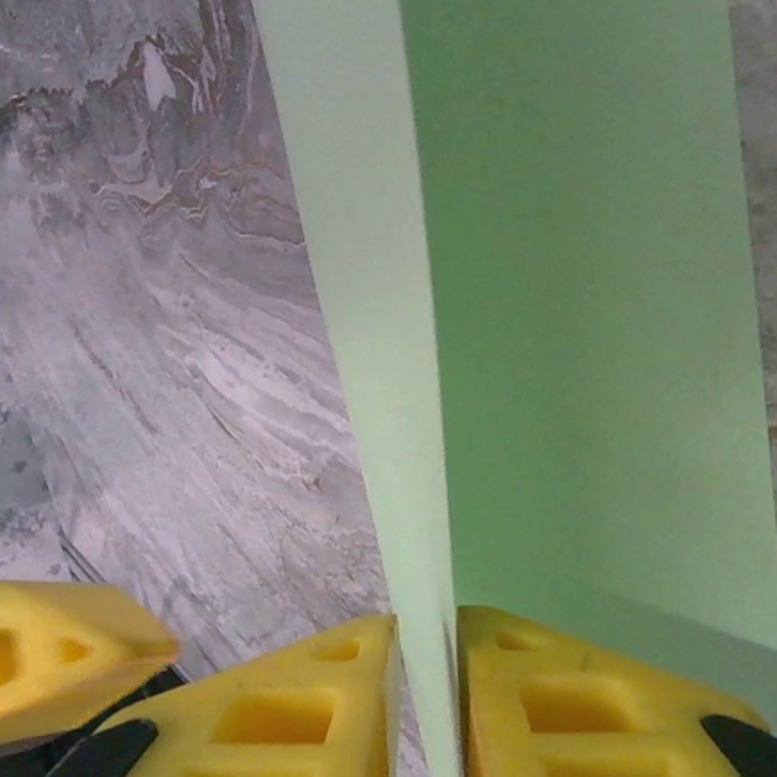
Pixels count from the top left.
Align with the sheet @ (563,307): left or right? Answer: Right
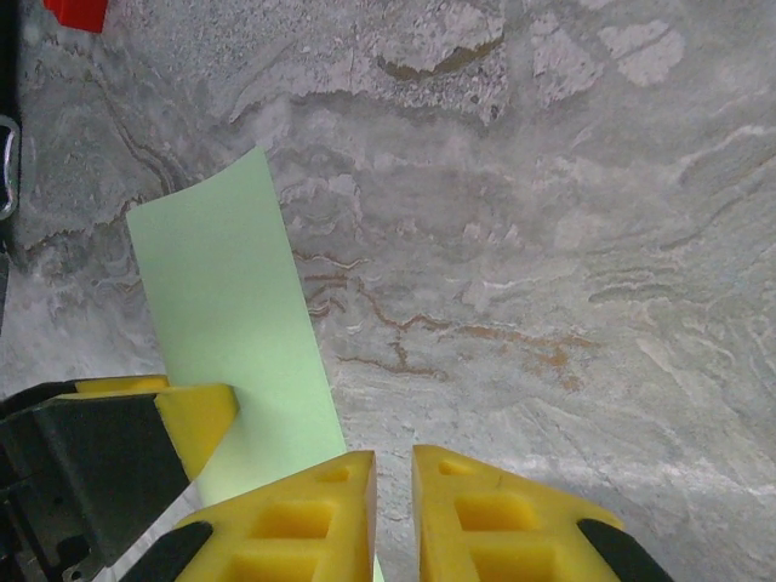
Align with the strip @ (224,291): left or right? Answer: Left
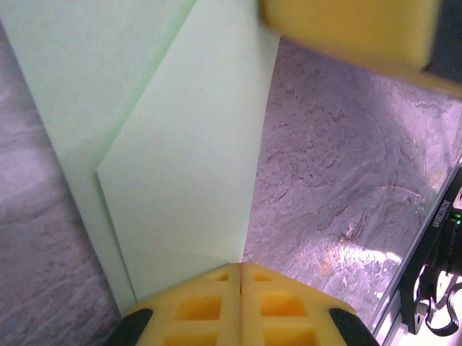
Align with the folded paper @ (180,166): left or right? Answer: Left
